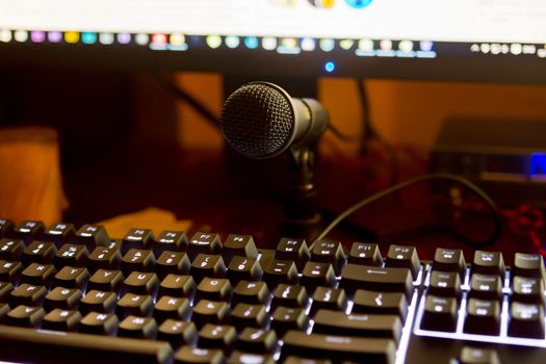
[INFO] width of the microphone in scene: 4 cm
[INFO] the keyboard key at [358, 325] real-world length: 4 cm
